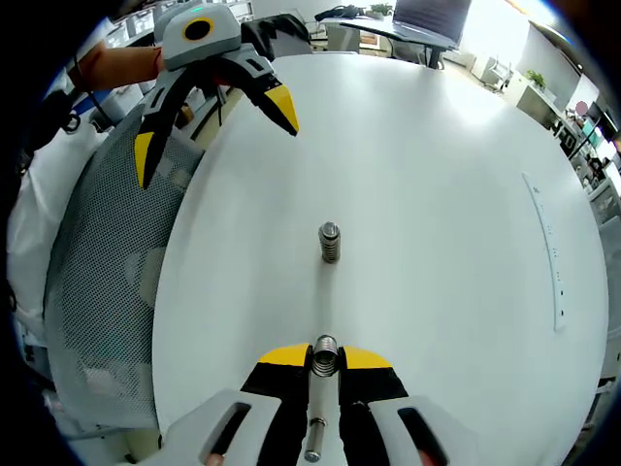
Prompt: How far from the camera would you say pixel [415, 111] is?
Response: 281 millimeters

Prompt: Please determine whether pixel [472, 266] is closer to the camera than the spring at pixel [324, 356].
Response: no

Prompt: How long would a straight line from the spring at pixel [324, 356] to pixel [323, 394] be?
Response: 86 millimeters

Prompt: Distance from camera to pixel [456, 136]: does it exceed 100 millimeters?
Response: yes

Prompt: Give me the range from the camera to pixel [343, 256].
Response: 197 millimeters

